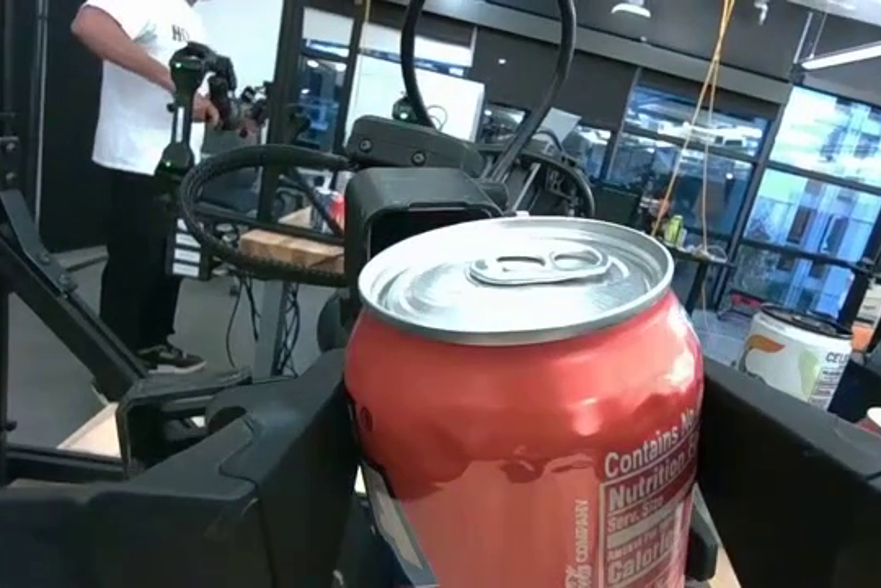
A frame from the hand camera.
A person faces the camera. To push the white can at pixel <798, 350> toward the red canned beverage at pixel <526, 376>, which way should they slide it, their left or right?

Right.

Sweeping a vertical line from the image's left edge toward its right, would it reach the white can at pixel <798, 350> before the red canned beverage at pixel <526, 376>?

No.

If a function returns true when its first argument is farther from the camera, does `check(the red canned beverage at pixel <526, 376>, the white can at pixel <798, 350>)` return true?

No.

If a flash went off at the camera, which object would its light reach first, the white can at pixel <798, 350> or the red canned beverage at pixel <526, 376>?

The red canned beverage.

